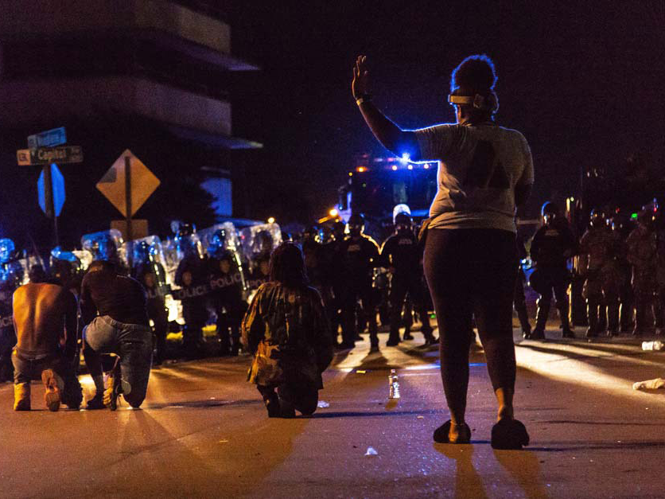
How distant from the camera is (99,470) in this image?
247 inches

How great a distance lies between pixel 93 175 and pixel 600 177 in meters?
22.1

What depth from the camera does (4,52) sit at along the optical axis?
4426 centimetres

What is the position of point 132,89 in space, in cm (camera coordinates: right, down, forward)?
(-813, -650, 4454)

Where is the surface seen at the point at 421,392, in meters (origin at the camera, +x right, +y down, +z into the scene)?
(0.80, 1.29, 9.89)

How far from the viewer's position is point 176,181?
44326 mm

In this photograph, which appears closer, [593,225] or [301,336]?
[301,336]

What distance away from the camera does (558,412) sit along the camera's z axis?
8024 millimetres

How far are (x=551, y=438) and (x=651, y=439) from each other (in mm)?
586

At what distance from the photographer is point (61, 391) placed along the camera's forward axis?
34.3 ft

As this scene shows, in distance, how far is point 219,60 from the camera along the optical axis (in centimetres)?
4904

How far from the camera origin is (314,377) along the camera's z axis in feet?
28.3

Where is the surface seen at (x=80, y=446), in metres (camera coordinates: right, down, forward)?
(-1.71, 1.34, 7.45)

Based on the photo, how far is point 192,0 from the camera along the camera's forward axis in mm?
47020

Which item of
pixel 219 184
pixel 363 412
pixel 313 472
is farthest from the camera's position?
pixel 219 184

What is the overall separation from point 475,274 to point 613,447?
4.16 feet

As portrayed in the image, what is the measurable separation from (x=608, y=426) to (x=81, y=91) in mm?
40228

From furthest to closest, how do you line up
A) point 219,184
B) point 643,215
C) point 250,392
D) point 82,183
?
point 219,184, point 82,183, point 643,215, point 250,392

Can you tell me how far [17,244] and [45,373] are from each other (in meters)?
26.8

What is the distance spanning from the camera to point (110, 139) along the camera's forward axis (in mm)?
42751

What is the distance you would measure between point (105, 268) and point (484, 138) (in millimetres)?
5387

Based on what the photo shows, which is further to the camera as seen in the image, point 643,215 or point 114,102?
point 114,102

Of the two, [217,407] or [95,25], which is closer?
[217,407]
